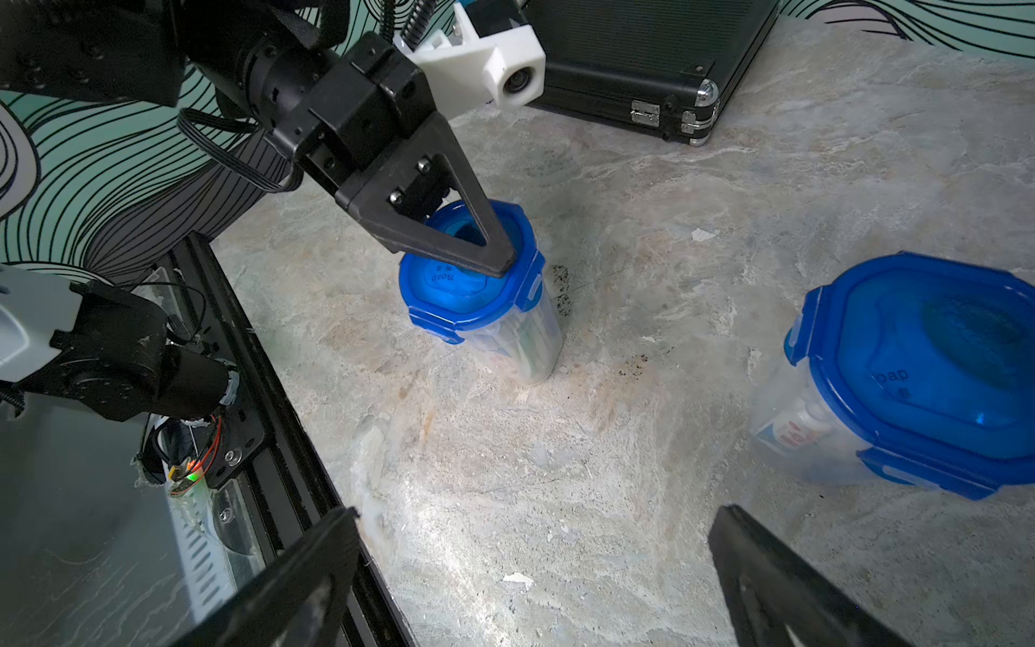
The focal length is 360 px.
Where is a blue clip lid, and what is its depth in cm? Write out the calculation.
Pixel: (914, 335)
Edge pixels: (909, 253), (909, 480)
Size in pixels = 480 - 253 = 227 px
Actual size ≈ 9.1 cm
Depth = focal length × actual size / size in pixels = 360 × 9.1 / 227 = 14.4 cm
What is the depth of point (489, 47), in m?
0.197
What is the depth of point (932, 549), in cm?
22.7
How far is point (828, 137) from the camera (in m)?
0.370
